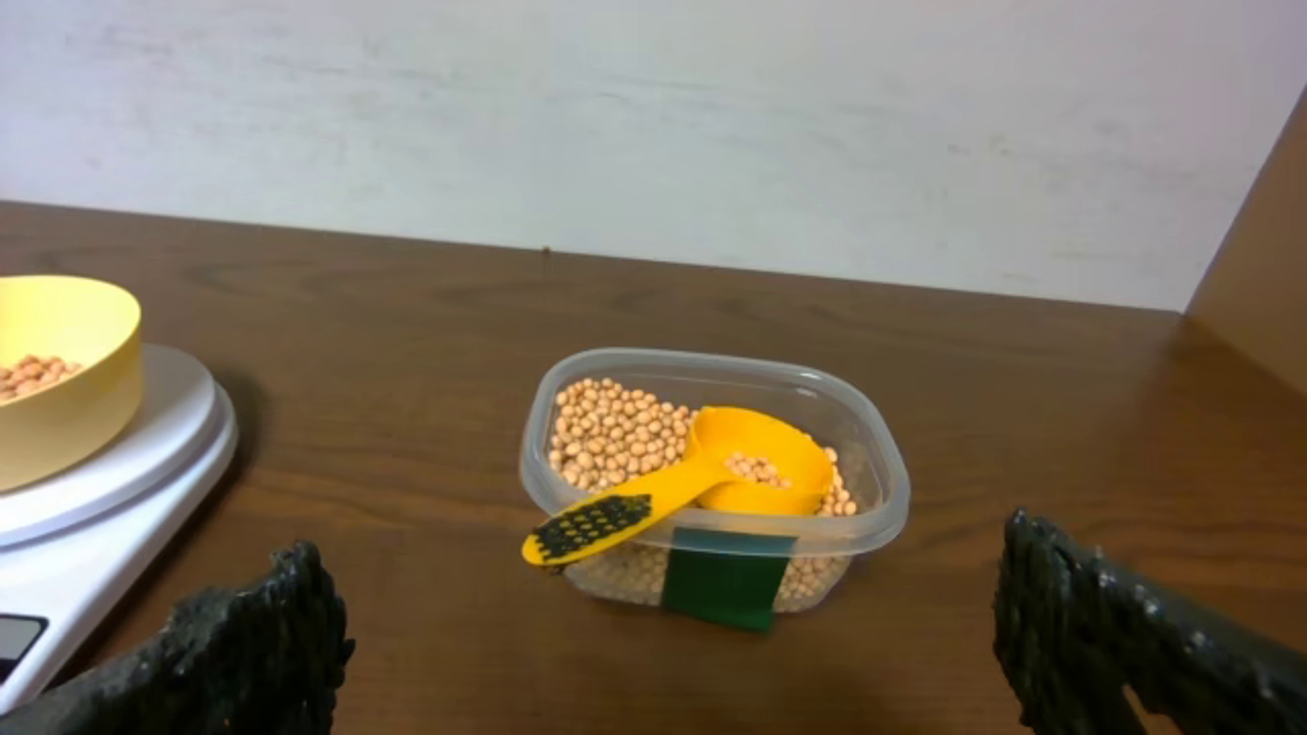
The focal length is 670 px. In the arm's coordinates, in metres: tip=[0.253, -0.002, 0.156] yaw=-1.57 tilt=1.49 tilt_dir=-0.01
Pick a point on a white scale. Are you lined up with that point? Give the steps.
White scale: pixel (88, 523)
Where the gripper would land if it went straight down: below the picture
Gap right in the picture ≈ -0.215 m
Gap up in the picture ≈ 0.134 m
Picture right, in the arm's axes = (cos(yaw), sin(yaw)) = (cos(-1.57), sin(-1.57)) = (0.001, -1.000)
Picture up, in the arm's axes = (-sin(yaw), cos(yaw)) = (1.000, 0.001)
Move = gap right × picture right + gap up × picture up = -0.215 × (0.001, -1.000) + 0.134 × (1.000, 0.001) = (0.134, 0.215) m
Goal = tip + move = (0.253, -0.002) + (0.134, 0.215) = (0.387, 0.213) m
Length of the move = √(0.134² + 0.215²) = 0.253 m
Lined up (within 0.02 m)? 0.253 ≥ 0.02, so no
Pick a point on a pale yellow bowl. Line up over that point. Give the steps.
Pale yellow bowl: pixel (70, 317)
Where the gripper would land if it went straight down: below the picture
Gap right in the picture ≈ -0.266 m
Gap up in the picture ≈ 0.214 m
Picture right, in the arm's axes = (cos(yaw), sin(yaw)) = (cos(-1.57), sin(-1.57)) = (0.001, -1.000)
Picture up, in the arm's axes = (-sin(yaw), cos(yaw)) = (1.000, 0.001)
Move = gap right × picture right + gap up × picture up = -0.266 × (0.001, -1.000) + 0.214 × (1.000, 0.001) = (0.214, 0.266) m
Goal = tip + move = (0.253, -0.002) + (0.214, 0.266) = (0.467, 0.264) m
Length of the move = √(0.214² + 0.266²) = 0.341 m
Lined up before moving (within 0.02 m)? 0.341 ≥ 0.02, so no
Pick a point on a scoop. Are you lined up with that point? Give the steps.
Scoop: pixel (615, 513)
Where the gripper would land if it went straight down: below the picture
Gap right in the picture ≈ -0.003 m
Gap up in the picture ≈ 0.106 m
Picture right, in the arm's axes = (cos(yaw), sin(yaw)) = (cos(-1.57), sin(-1.57)) = (0.001, -1.000)
Picture up, in the arm's axes = (-sin(yaw), cos(yaw)) = (1.000, 0.001)
Move = gap right × picture right + gap up × picture up = -0.003 × (0.001, -1.000) + 0.106 × (1.000, 0.001) = (0.106, 0.003) m
Goal = tip + move = (0.253, -0.002) + (0.106, 0.003) = (0.359, 0.001) m
Length of the move = √(0.106² + 0.003²) = 0.106 m
Lined up (within 0.02 m)? 0.106 ≥ 0.02, so no
